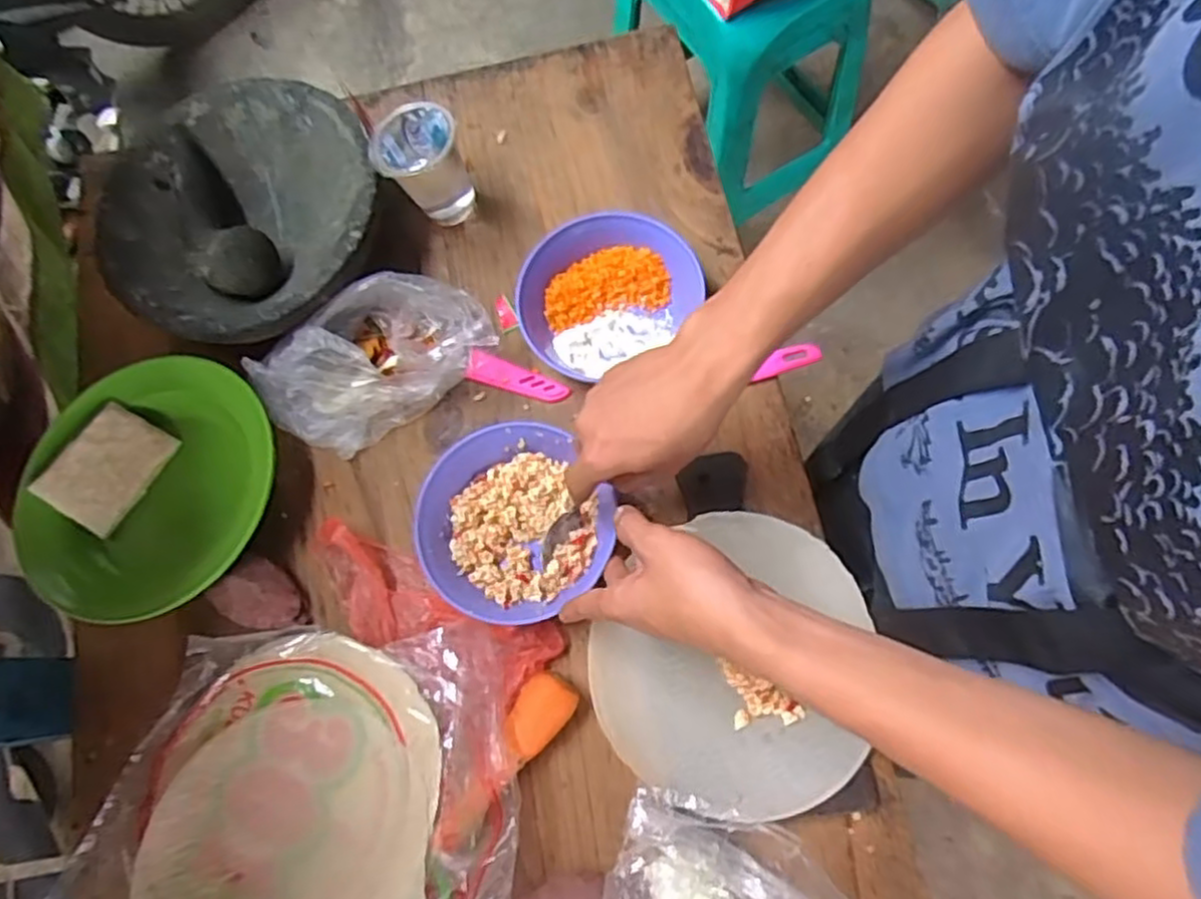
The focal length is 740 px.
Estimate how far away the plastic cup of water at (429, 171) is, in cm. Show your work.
Endpoints: (408, 102), (445, 226)
Physical size ≈ 11.1 cm
Size in pixels = sqrt((445 - 408)^2 + (226 - 102)^2) = 129 px
Distance = focal length * physical size / size in pixels = 740 * 11.1 / 129 = 63.7 cm
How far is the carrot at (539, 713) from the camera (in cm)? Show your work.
Endpoints: (577, 692), (517, 761)
Physical size ≈ 6.5 cm
Size in pixels = sqrt((577 - 517)^2 + (761 - 692)^2) = 91 px
Distance = focal length * physical size / size in pixels = 740 * 6.5 / 91 = 52.9 cm
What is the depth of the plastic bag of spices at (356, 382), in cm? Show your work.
Endpoints: (275, 425), (467, 292)
Physical size ≈ 19.0 cm
Size in pixels = sqrt((467 - 275)^2 + (425 - 292)^2) = 234 px
Distance = focal length * physical size / size in pixels = 740 * 19.0 / 234 = 60.1 cm
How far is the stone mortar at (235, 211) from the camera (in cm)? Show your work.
Endpoints: (96, 211), (375, 211)
Physical size ≈ 23.8 cm
Size in pixels = 375 - 96 = 279 px
Distance = focal length * physical size / size in pixels = 740 * 23.8 / 279 = 63.1 cm
